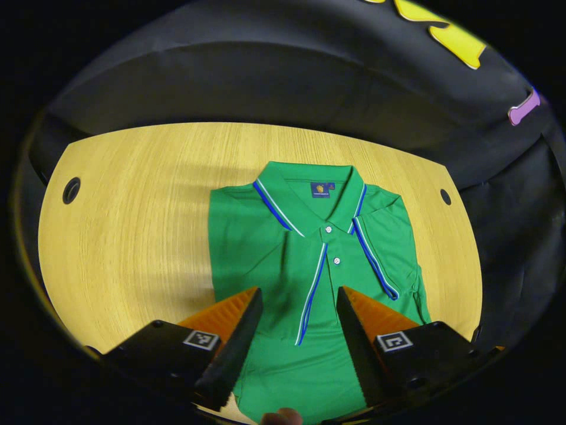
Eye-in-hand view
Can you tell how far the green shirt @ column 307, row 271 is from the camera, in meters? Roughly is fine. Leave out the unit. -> 0.20
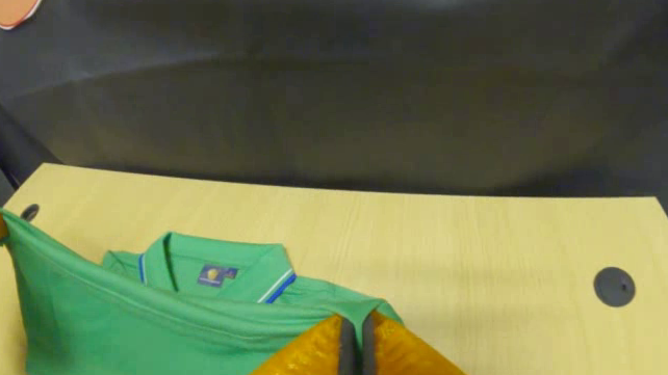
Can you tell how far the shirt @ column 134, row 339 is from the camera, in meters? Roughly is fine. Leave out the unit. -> 0.23
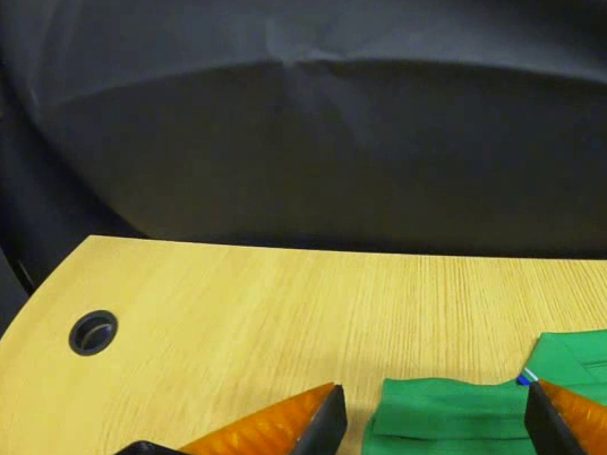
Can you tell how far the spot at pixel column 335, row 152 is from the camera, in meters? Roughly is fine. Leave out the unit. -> 0.27
